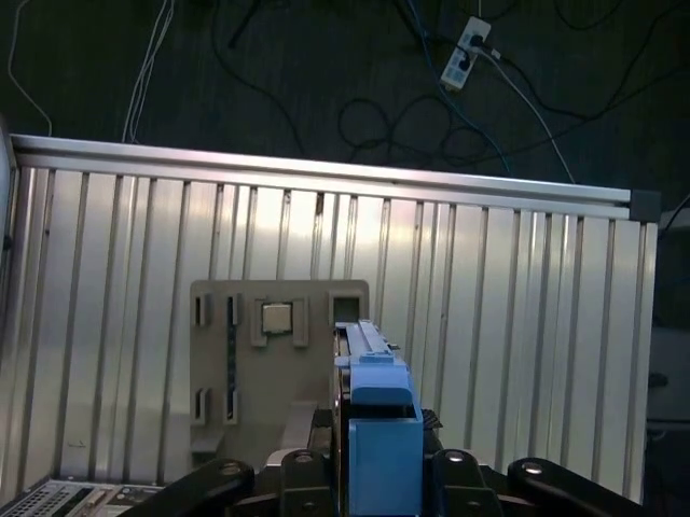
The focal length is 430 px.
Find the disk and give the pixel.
not in the image
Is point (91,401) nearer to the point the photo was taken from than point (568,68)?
yes
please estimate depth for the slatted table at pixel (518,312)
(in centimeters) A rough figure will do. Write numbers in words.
fifty-two centimetres
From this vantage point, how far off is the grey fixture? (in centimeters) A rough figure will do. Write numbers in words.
fifty centimetres
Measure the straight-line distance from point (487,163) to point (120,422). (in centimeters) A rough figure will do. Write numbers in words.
one hundred twenty-five centimetres
